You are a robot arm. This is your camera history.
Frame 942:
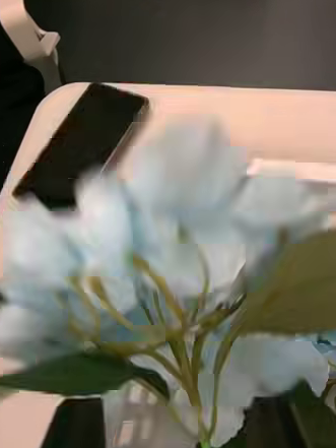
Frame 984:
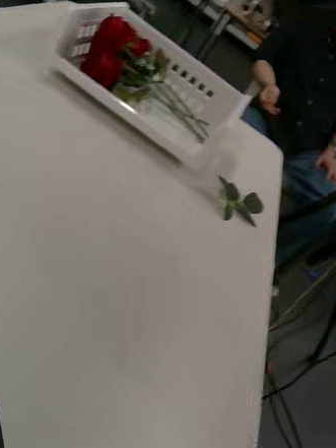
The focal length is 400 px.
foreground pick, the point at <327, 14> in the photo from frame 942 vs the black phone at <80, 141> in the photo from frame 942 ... black phone at <80, 141> in the photo from frame 942
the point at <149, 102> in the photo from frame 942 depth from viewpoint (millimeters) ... 448
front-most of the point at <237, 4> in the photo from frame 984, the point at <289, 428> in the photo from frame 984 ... point at <289, 428> in the photo from frame 984
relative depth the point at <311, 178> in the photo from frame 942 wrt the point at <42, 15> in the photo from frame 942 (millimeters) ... -1473
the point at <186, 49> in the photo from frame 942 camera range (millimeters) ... 1476
